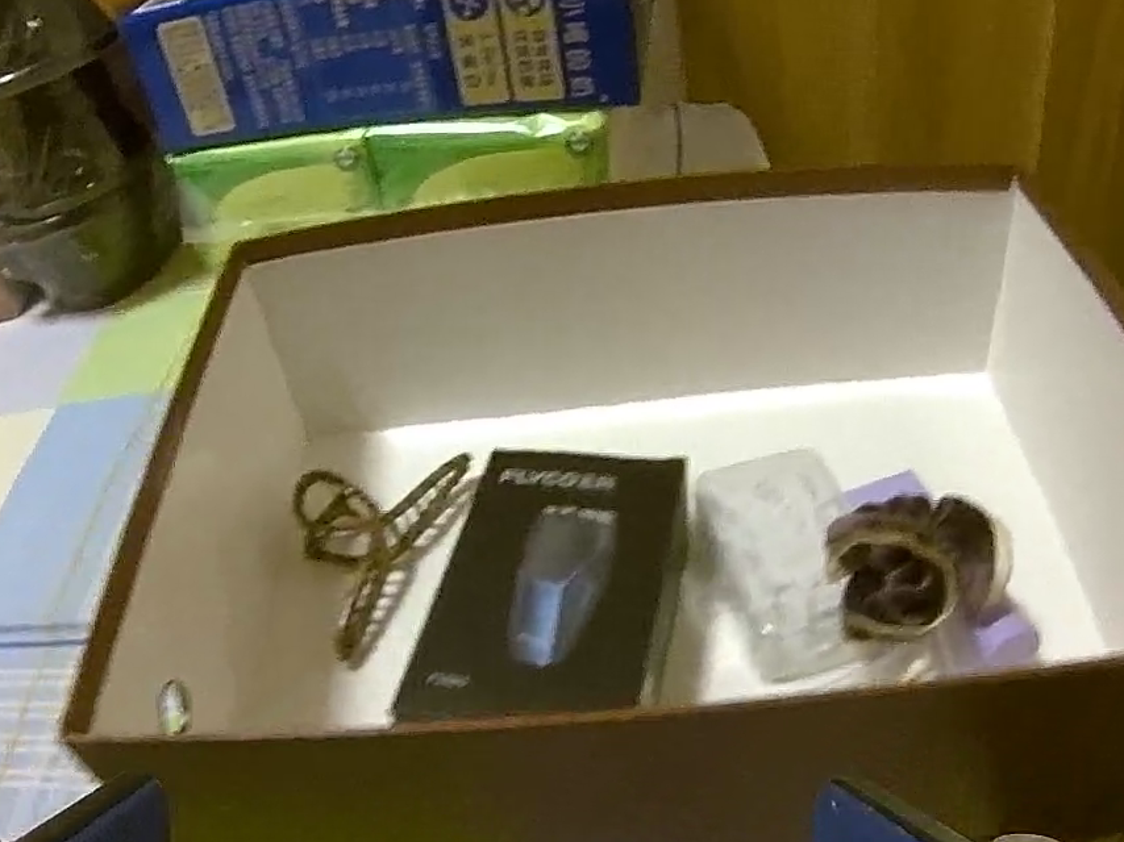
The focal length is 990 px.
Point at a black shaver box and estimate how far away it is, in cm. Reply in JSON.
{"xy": [556, 600], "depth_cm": 33.2}
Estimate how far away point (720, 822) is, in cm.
25.5
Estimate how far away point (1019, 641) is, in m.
0.308
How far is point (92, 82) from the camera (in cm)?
51.4
